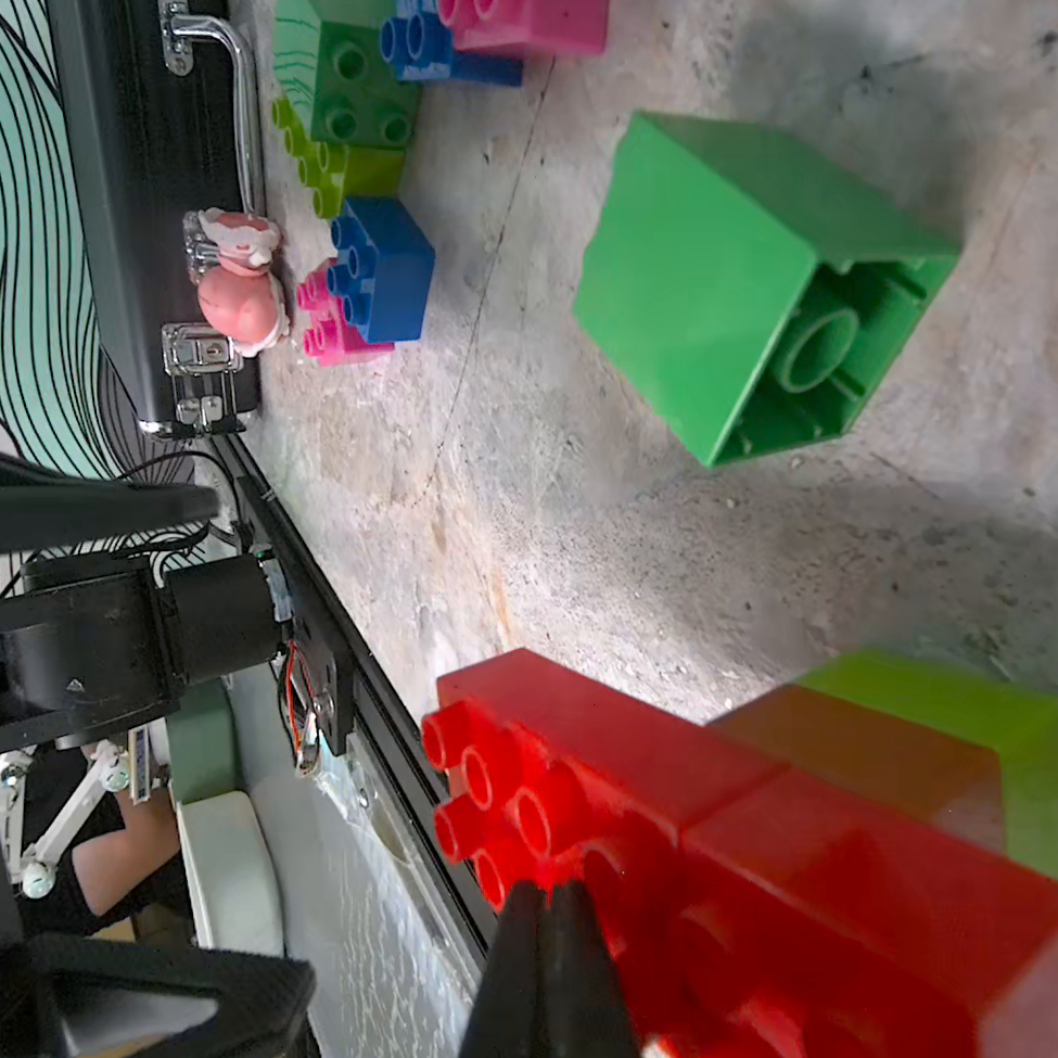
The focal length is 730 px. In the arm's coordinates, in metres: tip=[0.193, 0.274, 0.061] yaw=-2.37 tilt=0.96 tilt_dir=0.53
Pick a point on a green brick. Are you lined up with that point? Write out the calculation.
Green brick: at (764, 278)
Spot straight below the gripper: (832, 751)
Error right in the image: about 0.005 m (measured parallel to the ground, though from here the point appears left of the landing spot)
Error up in the image: about 0.075 m
Image right, in the arm's axes = (cos(yaw), sin(yaw)) = (cos(-2.37), sin(-2.37)) = (-0.717, -0.697)
Image up, in the arm's axes = (-sin(yaw), cos(yaw)) = (0.697, -0.717)
Move = error right * image right + error up * image up = 0.005 * (-0.717, -0.697) + 0.075 * (0.697, -0.717) = (0.049, -0.057) m
Goal = tip + move = (0.193, 0.274) + (0.049, -0.057) = (0.242, 0.217) m
Distance to move = sqrt(0.049^2 + (-0.057)^2) = 0.075 m
Lined up (within 0.02 m)? 0.075 >= 0.02, so no
